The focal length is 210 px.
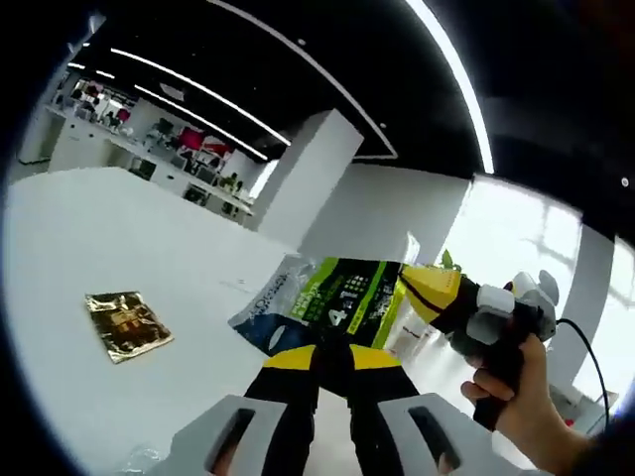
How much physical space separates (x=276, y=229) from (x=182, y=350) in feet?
7.983

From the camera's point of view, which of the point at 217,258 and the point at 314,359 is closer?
the point at 314,359

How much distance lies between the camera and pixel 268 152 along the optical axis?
4.332 m

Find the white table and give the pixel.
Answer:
[88, 238]

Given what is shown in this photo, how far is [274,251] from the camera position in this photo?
0.700 metres

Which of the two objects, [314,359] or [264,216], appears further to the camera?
[264,216]

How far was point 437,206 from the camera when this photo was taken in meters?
2.357

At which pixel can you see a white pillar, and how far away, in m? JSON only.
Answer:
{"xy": [308, 178], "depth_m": 2.525}

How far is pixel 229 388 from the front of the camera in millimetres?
116

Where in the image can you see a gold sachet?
(127, 324)

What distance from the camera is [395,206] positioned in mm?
2710

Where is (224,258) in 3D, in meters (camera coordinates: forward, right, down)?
(0.365, -0.194, 0.017)

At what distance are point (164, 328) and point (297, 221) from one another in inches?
100.01

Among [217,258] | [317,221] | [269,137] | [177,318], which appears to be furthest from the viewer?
[269,137]

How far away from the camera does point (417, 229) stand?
241.8 centimetres

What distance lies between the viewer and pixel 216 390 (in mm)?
107

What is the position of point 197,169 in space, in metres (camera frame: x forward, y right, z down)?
(2.773, -2.111, -1.312)

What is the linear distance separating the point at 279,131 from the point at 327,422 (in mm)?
4291

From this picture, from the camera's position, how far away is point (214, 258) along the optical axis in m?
0.336

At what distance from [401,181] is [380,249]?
1.054 meters
